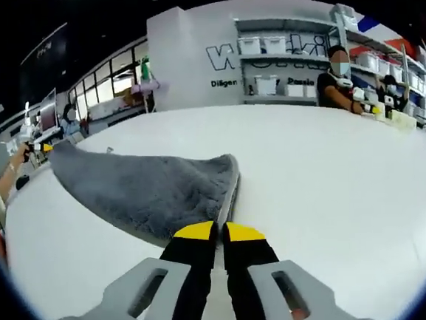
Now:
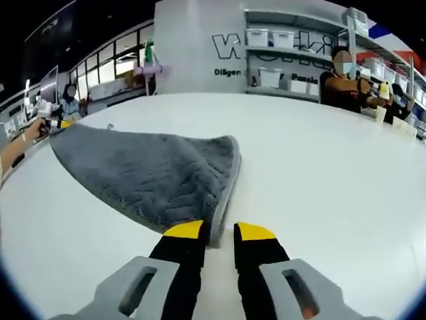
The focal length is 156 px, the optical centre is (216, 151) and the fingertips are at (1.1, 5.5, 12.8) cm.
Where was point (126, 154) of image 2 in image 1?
[129, 177]
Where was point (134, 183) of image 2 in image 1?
[140, 203]
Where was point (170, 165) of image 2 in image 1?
[173, 184]
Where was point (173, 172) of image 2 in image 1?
[177, 190]
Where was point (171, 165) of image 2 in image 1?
[174, 184]
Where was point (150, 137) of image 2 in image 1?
[152, 159]
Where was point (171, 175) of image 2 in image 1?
[175, 193]
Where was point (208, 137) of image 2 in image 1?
[207, 157]
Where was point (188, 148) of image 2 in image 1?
[189, 169]
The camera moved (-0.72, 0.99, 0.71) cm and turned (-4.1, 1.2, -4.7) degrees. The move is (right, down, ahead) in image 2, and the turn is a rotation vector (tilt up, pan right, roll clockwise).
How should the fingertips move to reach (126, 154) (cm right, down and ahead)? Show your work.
Same point in image 1: (129, 177)
Lens distortion: too large to triangulate
Depth ≈ 21.6 cm
Right of the camera ≈ -14.2 cm
Down from the camera ≈ 0.5 cm
Offset = (right, down, depth) - fingertips = (-14.2, 0.5, 21.6) - (1.1, 5.5, 12.8) = (-15.3, -5.0, 8.8) cm
Is that point where the fingertips would close? no
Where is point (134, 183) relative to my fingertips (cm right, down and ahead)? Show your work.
Same point in image 1: (140, 203)
Lens distortion: too large to triangulate
Depth ≈ 16.3 cm
Right of the camera ≈ -9.6 cm
Down from the camera ≈ 3.8 cm
Offset = (right, down, depth) - fingertips = (-9.6, 3.8, 16.3) - (1.1, 5.5, 12.8) = (-10.7, -1.7, 3.5) cm
Is that point where the fingertips would close? no
